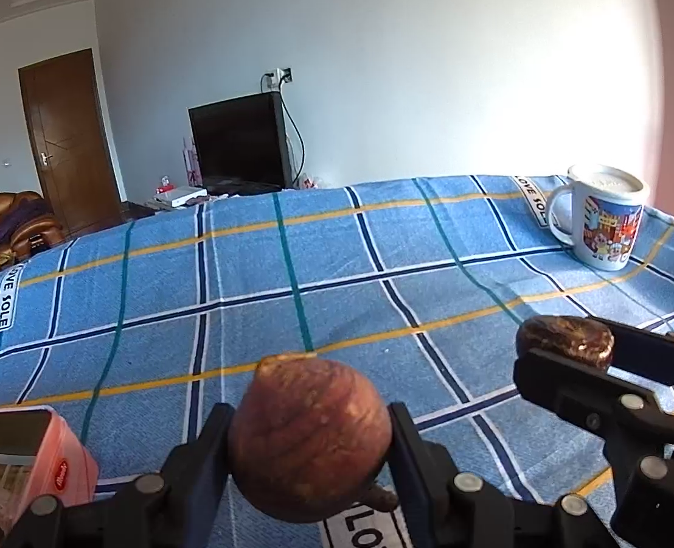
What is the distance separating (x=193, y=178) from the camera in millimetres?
2229

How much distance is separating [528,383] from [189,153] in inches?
94.43

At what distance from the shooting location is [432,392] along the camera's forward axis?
20.5 centimetres

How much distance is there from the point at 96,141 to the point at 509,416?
177.78 inches

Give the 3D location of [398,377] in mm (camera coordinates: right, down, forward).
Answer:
(38, 62, 218)

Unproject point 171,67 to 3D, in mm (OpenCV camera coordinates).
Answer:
(-1115, -1495, 2143)

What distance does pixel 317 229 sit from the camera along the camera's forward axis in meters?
0.352

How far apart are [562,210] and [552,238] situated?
0.037 meters

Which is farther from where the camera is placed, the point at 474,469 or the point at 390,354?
the point at 390,354

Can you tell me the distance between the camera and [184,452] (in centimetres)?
8.1

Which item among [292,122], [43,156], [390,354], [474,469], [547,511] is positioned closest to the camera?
[547,511]

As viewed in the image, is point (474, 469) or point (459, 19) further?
point (459, 19)

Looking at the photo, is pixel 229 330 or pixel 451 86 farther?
pixel 451 86

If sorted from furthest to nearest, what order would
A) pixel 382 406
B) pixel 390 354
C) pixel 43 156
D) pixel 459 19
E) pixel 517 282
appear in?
pixel 43 156
pixel 459 19
pixel 517 282
pixel 390 354
pixel 382 406

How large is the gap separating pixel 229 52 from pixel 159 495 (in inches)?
84.09

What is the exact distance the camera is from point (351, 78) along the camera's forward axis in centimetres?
132.9

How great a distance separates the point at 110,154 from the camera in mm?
3541

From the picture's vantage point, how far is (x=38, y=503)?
0.049m

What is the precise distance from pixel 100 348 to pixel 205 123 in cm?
182.2

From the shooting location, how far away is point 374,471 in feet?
0.285

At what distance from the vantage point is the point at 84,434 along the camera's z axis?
0.176 m

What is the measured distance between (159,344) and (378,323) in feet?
0.545

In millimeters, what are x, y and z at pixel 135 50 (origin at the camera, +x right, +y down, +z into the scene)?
(-1633, -1973, 2410)
